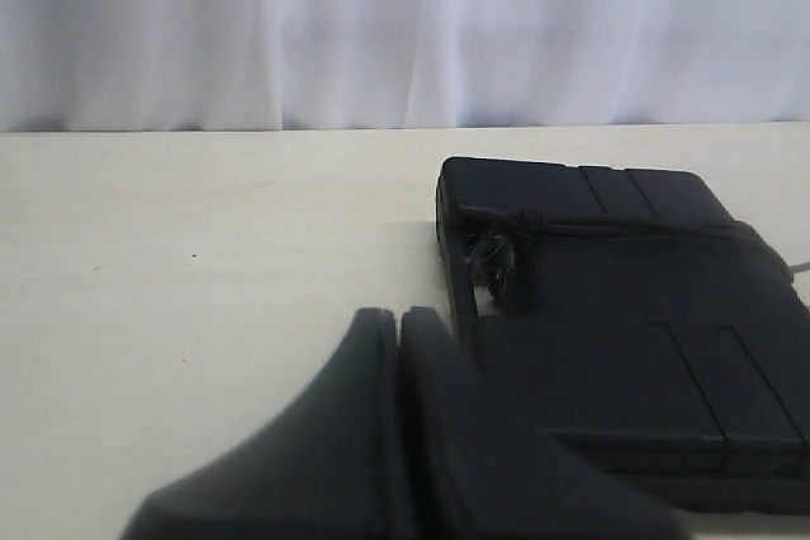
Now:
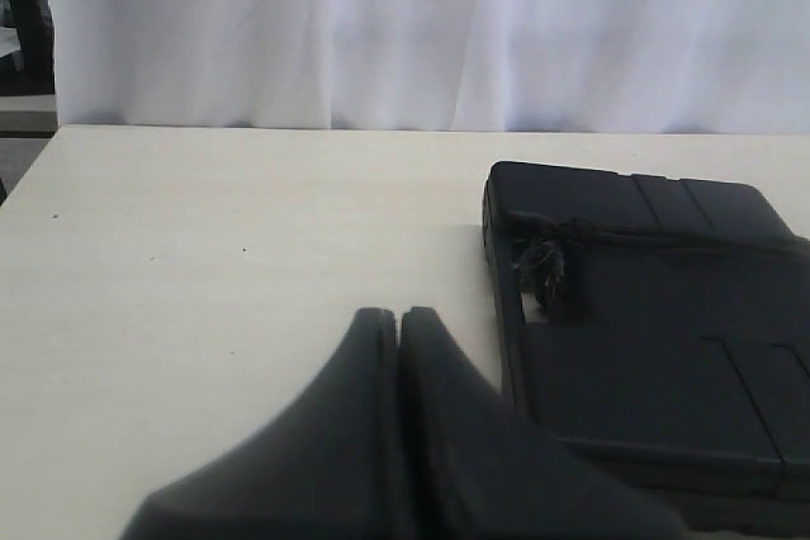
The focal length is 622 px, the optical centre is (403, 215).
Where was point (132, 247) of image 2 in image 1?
[77, 257]
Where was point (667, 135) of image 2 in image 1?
[613, 126]
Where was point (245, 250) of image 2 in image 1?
[196, 255]
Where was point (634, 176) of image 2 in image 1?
[581, 168]
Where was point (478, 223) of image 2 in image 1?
[431, 219]
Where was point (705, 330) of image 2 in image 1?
[650, 315]
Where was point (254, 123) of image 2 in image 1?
[202, 126]
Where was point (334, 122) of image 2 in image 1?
[285, 122]
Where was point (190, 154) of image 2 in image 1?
[137, 159]
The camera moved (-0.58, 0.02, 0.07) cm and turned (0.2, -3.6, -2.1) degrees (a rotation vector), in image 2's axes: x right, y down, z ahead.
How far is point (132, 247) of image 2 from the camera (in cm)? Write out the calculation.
Match in image 1: (77, 257)
Lens distortion: small
Corrected for the turn = (77, 257) rotated by (-0.2, 3.6, 2.1) degrees = (124, 247)
Parallax in x = 124 - 132 = -8 px, too small to triangulate
Depth by eye ≈ 46.9 cm
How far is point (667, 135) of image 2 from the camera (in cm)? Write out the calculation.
Match in image 1: (613, 126)
Lens distortion: small
Corrected for the turn = (613, 126) rotated by (-0.2, 3.6, 2.1) degrees = (661, 135)
Parallax in x = 661 - 667 = -6 px, too small to triangulate
Depth by eye ≈ 75.1 cm
